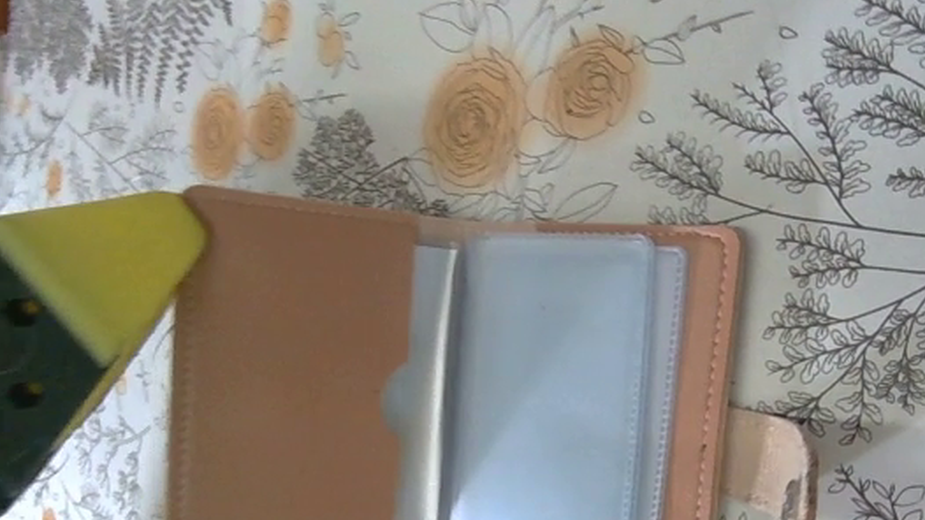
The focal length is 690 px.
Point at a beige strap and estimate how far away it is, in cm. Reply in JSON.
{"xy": [769, 475], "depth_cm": 15.6}
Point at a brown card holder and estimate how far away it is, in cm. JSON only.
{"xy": [296, 296], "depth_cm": 17.6}
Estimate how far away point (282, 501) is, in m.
0.179
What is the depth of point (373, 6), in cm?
23.2
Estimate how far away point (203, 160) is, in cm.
29.7
